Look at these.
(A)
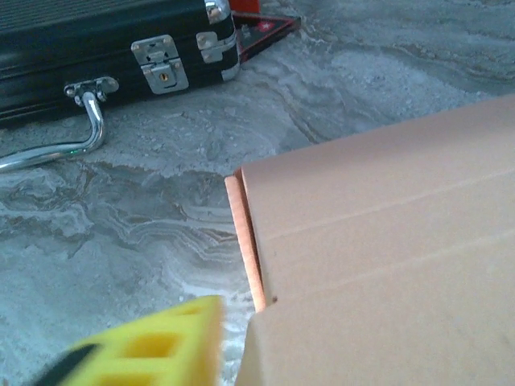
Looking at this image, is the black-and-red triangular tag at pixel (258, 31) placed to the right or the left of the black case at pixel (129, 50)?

right

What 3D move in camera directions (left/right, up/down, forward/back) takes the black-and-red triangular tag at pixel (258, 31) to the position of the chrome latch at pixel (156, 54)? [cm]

left 7; down 5; back 6

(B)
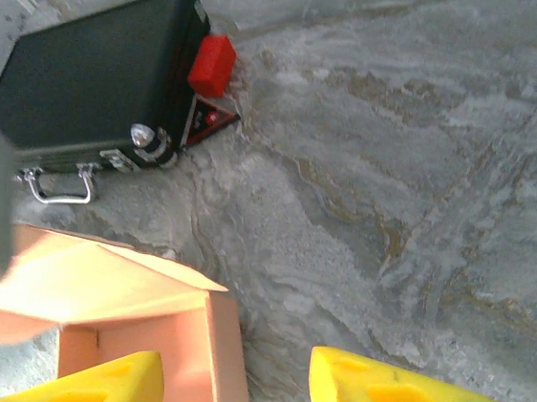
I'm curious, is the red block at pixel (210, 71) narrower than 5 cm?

yes

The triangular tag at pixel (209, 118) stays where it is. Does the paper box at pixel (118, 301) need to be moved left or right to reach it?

right

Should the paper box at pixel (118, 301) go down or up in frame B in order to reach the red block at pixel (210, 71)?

up

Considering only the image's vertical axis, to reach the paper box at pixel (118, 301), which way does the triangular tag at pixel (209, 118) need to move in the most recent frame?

down

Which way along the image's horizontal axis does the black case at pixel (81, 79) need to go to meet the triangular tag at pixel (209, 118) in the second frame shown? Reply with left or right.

right

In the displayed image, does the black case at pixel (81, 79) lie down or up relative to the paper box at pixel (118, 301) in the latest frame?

up

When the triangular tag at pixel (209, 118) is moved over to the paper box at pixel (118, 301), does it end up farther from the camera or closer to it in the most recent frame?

closer

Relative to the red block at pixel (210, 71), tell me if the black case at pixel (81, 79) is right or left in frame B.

left

